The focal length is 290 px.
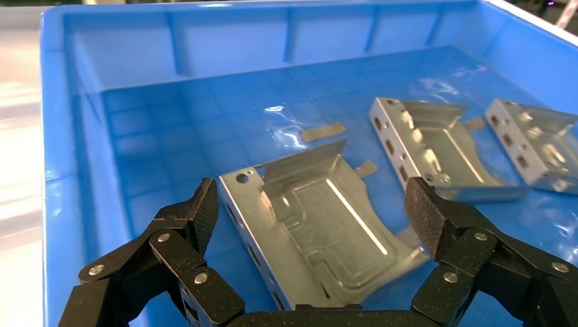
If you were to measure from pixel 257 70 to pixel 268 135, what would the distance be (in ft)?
0.319

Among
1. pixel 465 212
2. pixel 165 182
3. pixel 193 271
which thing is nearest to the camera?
pixel 193 271

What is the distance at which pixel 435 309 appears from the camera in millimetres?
72

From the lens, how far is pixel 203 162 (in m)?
0.225

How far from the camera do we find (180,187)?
0.209m

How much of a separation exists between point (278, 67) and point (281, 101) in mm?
58

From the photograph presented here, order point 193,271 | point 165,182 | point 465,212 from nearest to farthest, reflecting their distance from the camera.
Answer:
point 193,271 → point 465,212 → point 165,182

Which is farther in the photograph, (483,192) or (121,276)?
(483,192)

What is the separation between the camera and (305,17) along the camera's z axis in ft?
0.956

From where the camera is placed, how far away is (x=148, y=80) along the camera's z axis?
0.275 metres

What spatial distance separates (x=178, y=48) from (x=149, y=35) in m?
0.024

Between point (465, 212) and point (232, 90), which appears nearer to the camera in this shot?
point (465, 212)

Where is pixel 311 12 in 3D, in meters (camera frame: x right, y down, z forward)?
(0.027, -0.150, 0.290)

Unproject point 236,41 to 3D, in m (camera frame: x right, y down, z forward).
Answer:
(-0.046, -0.117, 0.281)

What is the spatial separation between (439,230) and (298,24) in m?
0.246

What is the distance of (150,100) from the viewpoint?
26.4cm

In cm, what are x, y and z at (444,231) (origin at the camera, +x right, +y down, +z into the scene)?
(6.5, 2.7, 11.9)

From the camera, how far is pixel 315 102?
0.950 feet

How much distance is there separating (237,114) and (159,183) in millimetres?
95

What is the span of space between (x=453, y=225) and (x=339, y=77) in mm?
242

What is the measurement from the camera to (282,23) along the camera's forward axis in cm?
28.6

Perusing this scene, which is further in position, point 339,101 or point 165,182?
point 339,101

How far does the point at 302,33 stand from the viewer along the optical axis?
0.303 metres
